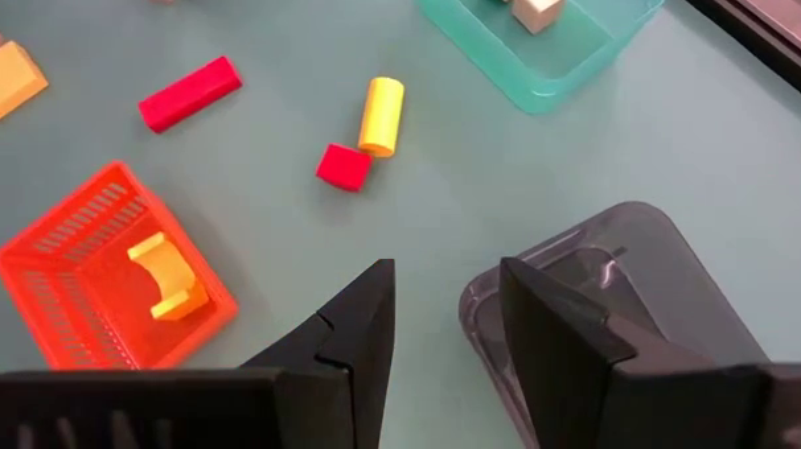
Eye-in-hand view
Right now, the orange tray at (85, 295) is 372 mm from the gripper tips.
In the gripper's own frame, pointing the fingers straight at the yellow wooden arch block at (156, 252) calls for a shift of 212 mm to the left and 91 mm down.
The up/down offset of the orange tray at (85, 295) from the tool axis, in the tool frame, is 131 mm down.
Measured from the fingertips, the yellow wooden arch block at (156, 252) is 308 mm away.
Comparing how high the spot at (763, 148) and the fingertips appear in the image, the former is higher.
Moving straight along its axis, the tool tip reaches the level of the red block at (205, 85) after 307 mm.
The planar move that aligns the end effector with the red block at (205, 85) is 202 mm to the left and 26 mm up.
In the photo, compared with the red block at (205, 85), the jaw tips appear lower.
